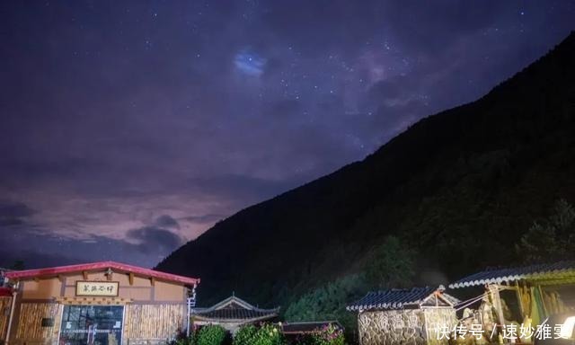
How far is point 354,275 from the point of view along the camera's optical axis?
159ft

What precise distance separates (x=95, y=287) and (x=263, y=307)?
2242 inches

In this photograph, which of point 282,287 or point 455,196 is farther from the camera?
point 282,287

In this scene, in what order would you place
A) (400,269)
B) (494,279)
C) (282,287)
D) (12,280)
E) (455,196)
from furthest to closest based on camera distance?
1. (282,287)
2. (455,196)
3. (400,269)
4. (12,280)
5. (494,279)

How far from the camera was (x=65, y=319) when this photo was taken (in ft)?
72.1

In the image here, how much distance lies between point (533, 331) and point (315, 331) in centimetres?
830

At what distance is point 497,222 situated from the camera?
135ft

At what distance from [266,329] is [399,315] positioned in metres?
6.17

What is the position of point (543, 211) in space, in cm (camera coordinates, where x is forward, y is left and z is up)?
(3794, -2227, -341)

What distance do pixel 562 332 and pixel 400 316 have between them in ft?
19.5

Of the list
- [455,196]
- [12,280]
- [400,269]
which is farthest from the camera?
[455,196]

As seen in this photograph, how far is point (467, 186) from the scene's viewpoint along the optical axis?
52.8 meters

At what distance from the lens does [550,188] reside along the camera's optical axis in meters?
40.5

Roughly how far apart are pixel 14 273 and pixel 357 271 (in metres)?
40.0

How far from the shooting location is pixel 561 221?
1107 inches

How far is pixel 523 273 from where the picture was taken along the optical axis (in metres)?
14.3

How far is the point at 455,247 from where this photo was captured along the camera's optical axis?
131 feet

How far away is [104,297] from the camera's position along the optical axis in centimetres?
2202

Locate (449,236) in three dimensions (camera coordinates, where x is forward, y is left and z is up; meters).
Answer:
(43.75, -16.29, -6.45)

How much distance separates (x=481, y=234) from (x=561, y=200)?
38.4 ft

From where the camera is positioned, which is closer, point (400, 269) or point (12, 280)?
point (12, 280)

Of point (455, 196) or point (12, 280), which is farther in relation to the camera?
point (455, 196)

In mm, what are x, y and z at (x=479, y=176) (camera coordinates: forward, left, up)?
(53969, -23775, -501)
